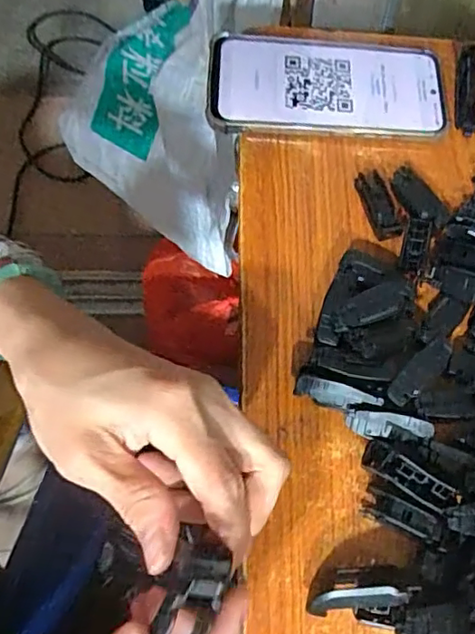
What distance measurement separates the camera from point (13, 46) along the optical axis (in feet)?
4.02

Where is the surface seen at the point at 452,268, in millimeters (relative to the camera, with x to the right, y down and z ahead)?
(134, -30, 322)

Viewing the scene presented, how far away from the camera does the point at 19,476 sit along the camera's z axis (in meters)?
0.90

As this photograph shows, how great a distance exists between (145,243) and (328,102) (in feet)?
2.26

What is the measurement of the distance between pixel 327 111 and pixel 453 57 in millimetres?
129

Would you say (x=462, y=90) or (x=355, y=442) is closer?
(x=355, y=442)

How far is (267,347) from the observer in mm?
332

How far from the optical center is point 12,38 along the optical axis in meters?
1.24

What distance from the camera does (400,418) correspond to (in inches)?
11.54

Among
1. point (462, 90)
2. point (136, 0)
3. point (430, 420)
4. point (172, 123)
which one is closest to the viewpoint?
point (430, 420)

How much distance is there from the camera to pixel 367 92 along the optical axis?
1.254 feet

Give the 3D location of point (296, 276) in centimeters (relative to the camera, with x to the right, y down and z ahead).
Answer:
(4.0, -2.5, 34.4)

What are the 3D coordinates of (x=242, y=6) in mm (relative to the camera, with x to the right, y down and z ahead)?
(12, -346, 626)

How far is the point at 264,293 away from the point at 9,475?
68.9 centimetres

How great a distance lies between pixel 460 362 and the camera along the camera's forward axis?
305 millimetres

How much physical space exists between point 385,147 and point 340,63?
0.233 ft

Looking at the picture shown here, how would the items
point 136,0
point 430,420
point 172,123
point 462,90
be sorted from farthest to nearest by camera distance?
1. point 136,0
2. point 172,123
3. point 462,90
4. point 430,420

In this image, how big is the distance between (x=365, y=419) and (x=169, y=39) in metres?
0.59

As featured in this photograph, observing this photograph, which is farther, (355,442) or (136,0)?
(136,0)

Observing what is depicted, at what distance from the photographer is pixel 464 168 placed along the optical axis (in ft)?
1.22

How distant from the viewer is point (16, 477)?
2.952 feet

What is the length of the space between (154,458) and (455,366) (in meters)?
0.17

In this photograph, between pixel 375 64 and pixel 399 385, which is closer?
pixel 399 385
